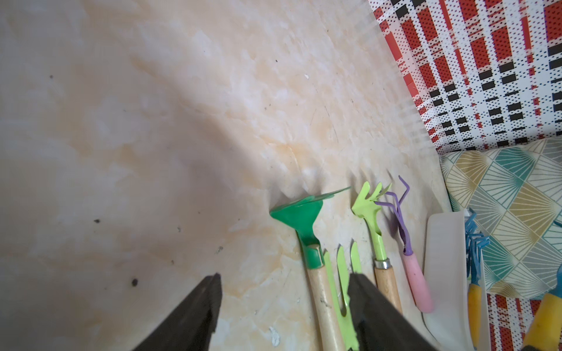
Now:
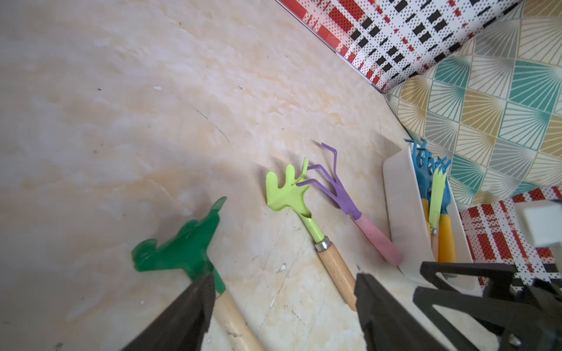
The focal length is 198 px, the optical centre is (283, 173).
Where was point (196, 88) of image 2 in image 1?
[327, 88]
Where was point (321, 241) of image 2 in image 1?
[383, 261]
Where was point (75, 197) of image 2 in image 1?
[249, 137]
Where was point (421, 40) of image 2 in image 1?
[493, 122]
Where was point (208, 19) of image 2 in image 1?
[343, 35]
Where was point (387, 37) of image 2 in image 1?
[462, 107]
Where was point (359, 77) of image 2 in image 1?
[424, 131]
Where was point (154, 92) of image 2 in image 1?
[304, 78]
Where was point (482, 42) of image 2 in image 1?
[552, 147]
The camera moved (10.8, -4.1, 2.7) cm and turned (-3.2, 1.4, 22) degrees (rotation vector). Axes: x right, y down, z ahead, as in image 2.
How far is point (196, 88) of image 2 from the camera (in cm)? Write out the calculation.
Match in image 1: (327, 88)
Lens distortion: small
Corrected for the turn = (327, 88) rotated by (3.2, -1.4, -22) degrees = (285, 65)
Shift in x = 285 - 196 = 89 px
Pixels from centre = 285 - 283 = 2 px
Depth = (focal length * move right - pixels from centre * move ahead) / shift = (198 * 10.8 - 2 * 2.7) / 89 = (2138.4 - 5.4) / 89 = 2133 / 89 = 24.0 cm
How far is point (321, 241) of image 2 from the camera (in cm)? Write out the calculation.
Match in image 1: (383, 261)
Lens distortion: small
Corrected for the turn = (383, 261) rotated by (3.2, -1.4, -22) degrees = (398, 206)
Shift in x = 398 - 321 = 77 px
Pixels from centre = 398 - 283 = 115 px
Depth = (focal length * move right - pixels from centre * move ahead) / shift = (198 * 10.8 - 115 * 2.7) / 77 = (2138.4 - 310.5) / 77 = 1827.9 / 77 = 23.7 cm
